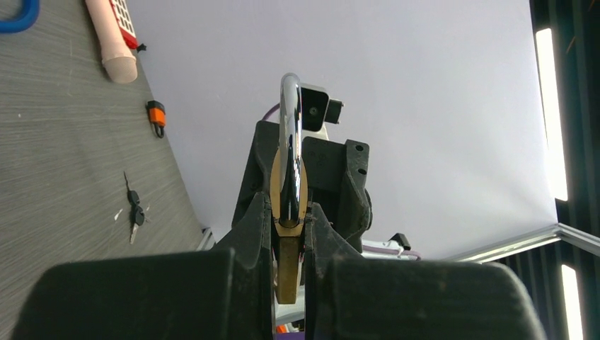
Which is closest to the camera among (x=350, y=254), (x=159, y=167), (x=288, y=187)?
(x=350, y=254)

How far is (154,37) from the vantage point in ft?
2.240

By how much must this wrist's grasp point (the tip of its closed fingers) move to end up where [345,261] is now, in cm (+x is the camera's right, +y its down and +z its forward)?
(0.9, -0.6, -10.9)

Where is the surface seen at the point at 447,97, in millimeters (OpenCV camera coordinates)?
(371, -184, 765)

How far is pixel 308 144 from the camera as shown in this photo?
28.3cm

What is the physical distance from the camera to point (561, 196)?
216.4 centimetres

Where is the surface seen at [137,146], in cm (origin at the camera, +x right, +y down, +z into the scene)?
(-28.3, -4.3, 53.0)

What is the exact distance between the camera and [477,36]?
0.744 m

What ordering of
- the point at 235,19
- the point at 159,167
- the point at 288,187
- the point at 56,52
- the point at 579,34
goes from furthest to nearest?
the point at 579,34 → the point at 235,19 → the point at 159,167 → the point at 56,52 → the point at 288,187

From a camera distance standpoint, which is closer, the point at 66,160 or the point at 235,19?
the point at 66,160

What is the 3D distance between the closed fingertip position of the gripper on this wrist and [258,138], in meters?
0.122

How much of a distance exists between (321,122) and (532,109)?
76.3 centimetres

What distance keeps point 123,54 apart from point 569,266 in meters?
3.082

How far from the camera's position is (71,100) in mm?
391

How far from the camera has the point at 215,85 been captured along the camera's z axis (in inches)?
27.98

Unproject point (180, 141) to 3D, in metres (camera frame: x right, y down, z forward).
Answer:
(-0.283, -0.070, 0.723)

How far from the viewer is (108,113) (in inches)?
18.50

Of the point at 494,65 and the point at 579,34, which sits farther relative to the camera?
the point at 579,34

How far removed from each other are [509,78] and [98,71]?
2.956ft

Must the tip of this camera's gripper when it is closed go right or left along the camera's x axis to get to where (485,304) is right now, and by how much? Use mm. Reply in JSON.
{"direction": "right", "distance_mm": 23}

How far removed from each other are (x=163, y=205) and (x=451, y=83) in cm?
71.8

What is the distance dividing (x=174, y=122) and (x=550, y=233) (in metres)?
1.027

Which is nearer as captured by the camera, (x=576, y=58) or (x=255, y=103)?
(x=255, y=103)

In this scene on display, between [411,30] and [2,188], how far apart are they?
2.576 ft

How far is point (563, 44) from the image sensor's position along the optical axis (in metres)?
1.885

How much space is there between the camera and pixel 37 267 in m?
0.277

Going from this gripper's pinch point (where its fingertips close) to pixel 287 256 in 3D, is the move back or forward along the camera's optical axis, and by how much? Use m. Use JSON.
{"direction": "back", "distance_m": 0.031}
